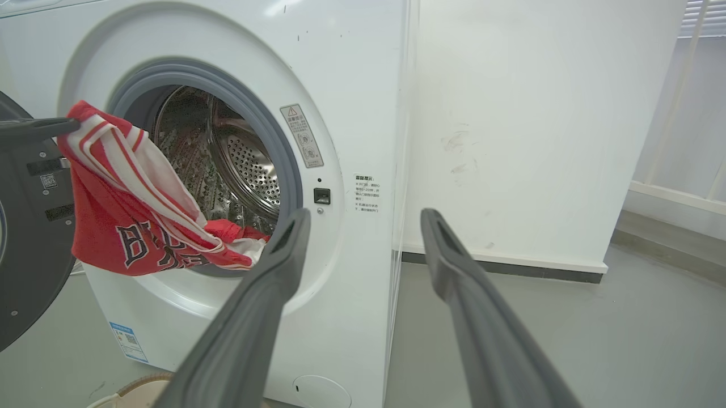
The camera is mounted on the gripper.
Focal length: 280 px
what's the real distance the spot at <423, 385> to the spot at <69, 360>
Answer in inches. A rough figure will do.
=> 34
what's the real distance the spot at <120, 357> to the spot at <342, 349>
Answer in inches. A rough figure will do.
=> 24
what's the real distance the spot at <460, 73> to the spot at <494, 390>
Answer in inches. A rough figure will do.
=> 36
